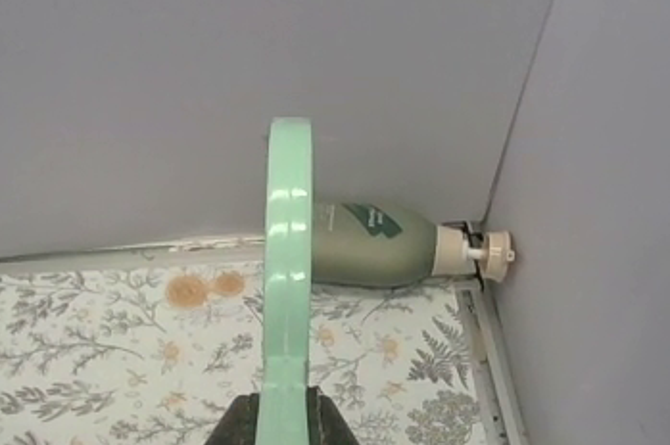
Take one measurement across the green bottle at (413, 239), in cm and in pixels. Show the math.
Physical size ≈ 6.6 cm
Edge pixels: (409, 285), (416, 213)
Size in the image = √((416 - 409)² + (285 - 213)²) = 72 px
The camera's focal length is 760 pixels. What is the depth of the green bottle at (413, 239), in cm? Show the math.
Depth = focal length · physical size / size in the image = 760 · 6.6 / 72 = 69.7 cm
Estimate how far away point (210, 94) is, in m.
0.610
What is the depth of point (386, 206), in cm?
70.1
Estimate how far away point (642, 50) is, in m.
0.442
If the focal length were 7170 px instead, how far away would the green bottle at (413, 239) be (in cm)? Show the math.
Depth = focal length · physical size / size in the image = 7170 · 6.6 / 72 = 657.2 cm
